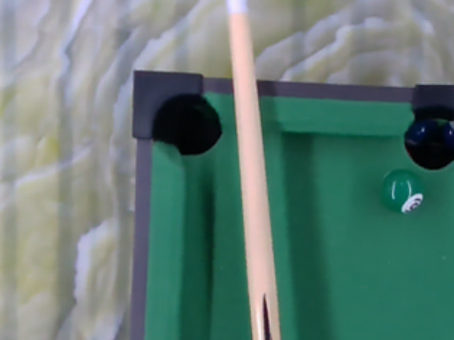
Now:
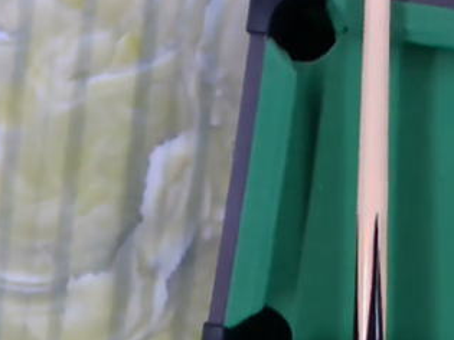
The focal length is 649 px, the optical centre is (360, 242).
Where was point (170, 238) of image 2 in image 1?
[103, 317]
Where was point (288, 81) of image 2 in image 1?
[176, 177]
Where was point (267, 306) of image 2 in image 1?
out of view
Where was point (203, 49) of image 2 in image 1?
[116, 142]
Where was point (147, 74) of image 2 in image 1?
[68, 170]
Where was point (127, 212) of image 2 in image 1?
[62, 297]
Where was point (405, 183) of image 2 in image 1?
[298, 257]
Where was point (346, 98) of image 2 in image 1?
[236, 185]
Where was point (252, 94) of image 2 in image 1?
[145, 193]
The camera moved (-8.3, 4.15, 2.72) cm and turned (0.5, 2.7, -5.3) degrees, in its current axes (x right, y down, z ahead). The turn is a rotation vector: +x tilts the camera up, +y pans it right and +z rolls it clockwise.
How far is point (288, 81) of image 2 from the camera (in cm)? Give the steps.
In image 1: (176, 177)
Lens distortion: small
Without the rotation = (176, 177) rotated by (-0.5, -2.7, 5.3) degrees = (149, 163)
Parallax in x = 149 − 288 = -139 px
Pixels from centre = 149 − 360 = -211 px
Depth = (focal length × move right − pixels from centre × move ahead) / parallax = (649 × (-8.3) − (-211) × 2.72) / (-139) = (-5386.7 − (-573.92)) / (-139) = -4812.78 / (-139) = 34.6 cm
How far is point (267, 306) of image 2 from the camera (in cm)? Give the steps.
In image 1: out of view, so can't triangulate
Depth by eye ≈ 37.4 cm
